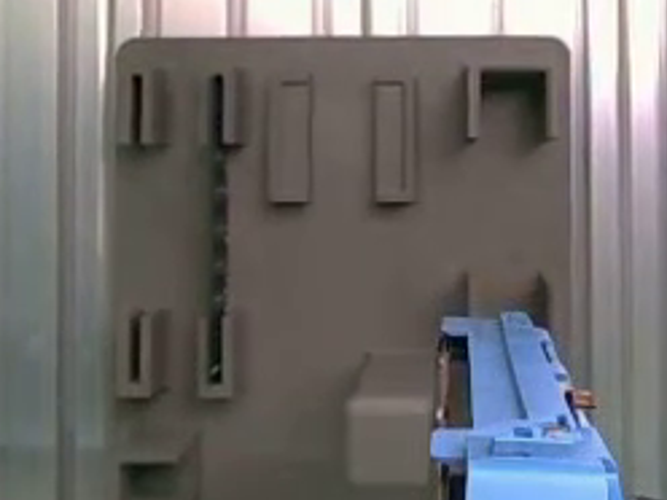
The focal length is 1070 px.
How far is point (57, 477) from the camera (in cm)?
48.6
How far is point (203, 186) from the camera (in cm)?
48.0
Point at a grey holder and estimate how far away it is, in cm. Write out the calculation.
Location: (324, 197)
Edges: (111, 279), (568, 279)
Span in the image = 568 − 111 = 457 px
True span ≈ 20.6 cm
Depth = focal length × true span / span in the image = 1070 × 20.6 / 457 = 48.2 cm
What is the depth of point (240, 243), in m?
0.48
